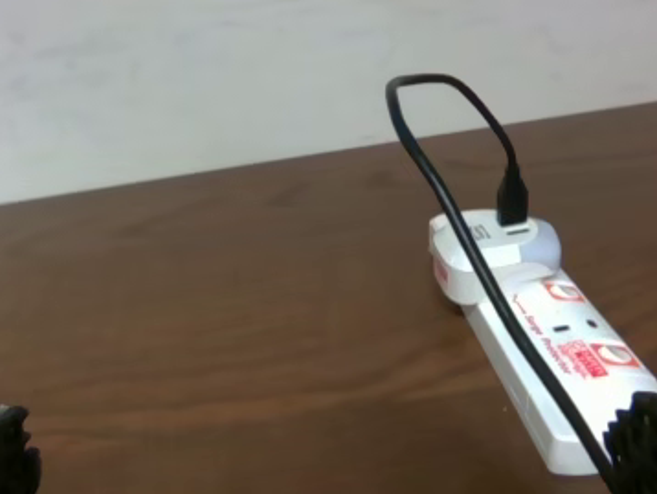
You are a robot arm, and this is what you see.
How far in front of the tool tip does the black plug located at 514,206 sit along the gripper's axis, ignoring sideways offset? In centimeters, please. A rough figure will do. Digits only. 25
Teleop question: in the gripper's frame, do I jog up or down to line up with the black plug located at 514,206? down
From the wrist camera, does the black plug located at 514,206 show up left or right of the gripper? right
